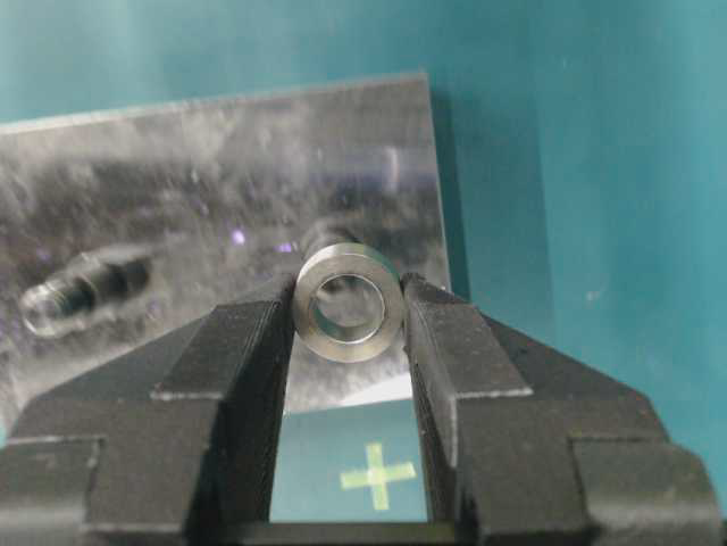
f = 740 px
(1) which is nearer, the green cross at (377,473) or the silver washer at (349,303)
Solution: the silver washer
(2) Which is nearer to us in this shot, the spot at pixel (501,195) or the spot at pixel (147,481)?
Solution: the spot at pixel (147,481)
(3) Ranking the spot at pixel (102,486) and the spot at pixel (541,38) by distance from the camera, which comes out farther?
Solution: the spot at pixel (541,38)
